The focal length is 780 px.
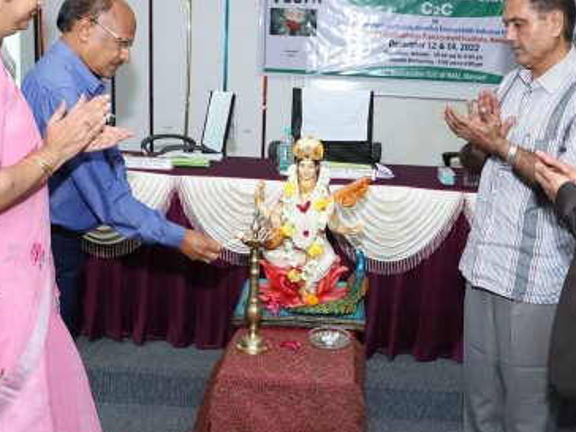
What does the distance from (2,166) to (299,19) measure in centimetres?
390

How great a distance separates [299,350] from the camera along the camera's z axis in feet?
6.96

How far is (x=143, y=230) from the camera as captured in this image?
207 cm

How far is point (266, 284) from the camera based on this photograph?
7.96 feet

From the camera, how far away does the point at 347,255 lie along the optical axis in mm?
3071

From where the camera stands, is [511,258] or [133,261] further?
[133,261]

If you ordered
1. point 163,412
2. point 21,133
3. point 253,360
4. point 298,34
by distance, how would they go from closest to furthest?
point 21,133, point 253,360, point 163,412, point 298,34

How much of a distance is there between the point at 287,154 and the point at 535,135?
1.59 m

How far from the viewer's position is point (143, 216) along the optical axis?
2082 millimetres

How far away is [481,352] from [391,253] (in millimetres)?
864

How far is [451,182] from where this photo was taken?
321 centimetres

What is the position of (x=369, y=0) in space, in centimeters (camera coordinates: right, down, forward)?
(54, -141, 513)

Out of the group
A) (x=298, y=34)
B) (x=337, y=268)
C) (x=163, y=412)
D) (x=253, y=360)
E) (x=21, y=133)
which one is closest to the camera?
(x=21, y=133)

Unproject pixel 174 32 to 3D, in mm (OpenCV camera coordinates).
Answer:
(-757, -1231, 5299)

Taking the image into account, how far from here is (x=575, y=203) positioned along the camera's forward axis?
1486 mm

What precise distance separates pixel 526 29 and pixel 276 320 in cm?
104

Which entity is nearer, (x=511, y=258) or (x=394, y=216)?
(x=511, y=258)

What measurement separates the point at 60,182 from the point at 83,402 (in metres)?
0.62

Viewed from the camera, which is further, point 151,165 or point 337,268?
point 151,165

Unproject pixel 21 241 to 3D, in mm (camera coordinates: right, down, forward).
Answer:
(-535, 52, 1587)

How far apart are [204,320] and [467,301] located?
4.12ft

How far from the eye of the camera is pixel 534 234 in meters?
2.04

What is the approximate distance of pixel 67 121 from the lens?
60.4 inches
